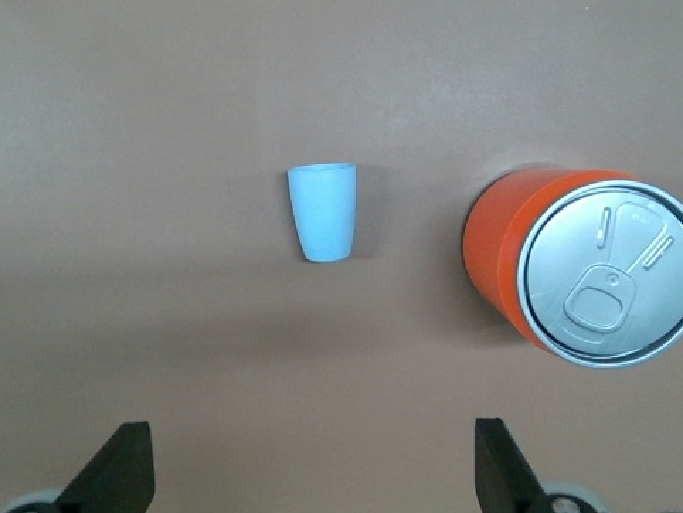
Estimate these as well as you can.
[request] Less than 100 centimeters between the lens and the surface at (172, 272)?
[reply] Yes.
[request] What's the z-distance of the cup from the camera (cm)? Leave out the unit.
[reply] 61.0
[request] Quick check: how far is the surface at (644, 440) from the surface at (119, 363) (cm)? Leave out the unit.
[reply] 68.0
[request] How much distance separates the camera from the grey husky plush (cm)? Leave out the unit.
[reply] Not in frame.
